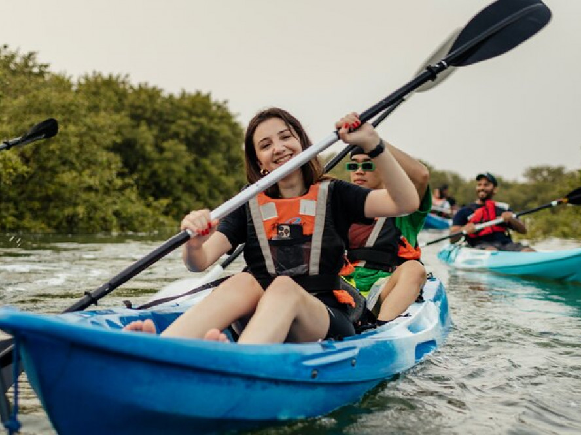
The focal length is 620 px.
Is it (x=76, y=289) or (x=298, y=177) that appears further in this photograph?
(x=76, y=289)

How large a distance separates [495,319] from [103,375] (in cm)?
336

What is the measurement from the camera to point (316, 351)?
6.26ft

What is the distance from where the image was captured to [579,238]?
582 inches

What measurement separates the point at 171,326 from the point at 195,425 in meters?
0.37

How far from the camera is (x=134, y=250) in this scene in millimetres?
9309

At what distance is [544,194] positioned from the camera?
40.2 meters

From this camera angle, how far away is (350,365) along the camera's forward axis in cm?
206

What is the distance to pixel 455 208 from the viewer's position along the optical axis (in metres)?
16.6

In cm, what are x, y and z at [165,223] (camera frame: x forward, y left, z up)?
(1795, 357, -16)

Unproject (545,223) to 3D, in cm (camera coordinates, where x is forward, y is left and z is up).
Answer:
(1870, -766, -17)

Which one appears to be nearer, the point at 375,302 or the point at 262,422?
the point at 262,422

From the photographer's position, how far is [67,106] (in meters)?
14.8

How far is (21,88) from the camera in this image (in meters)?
16.0

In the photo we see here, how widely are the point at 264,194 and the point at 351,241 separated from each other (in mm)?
1208

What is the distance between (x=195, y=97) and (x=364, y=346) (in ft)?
77.9

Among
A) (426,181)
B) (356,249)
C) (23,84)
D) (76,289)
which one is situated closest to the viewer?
(426,181)

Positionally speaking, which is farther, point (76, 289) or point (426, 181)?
point (76, 289)

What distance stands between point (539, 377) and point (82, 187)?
12719 millimetres

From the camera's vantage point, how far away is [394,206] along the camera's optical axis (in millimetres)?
2190

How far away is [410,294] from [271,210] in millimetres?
1114

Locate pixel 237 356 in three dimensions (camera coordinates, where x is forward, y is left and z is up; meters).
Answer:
(1.66, 0.14, -0.37)

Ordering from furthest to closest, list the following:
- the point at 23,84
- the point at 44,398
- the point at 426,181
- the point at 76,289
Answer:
the point at 23,84 → the point at 76,289 → the point at 426,181 → the point at 44,398
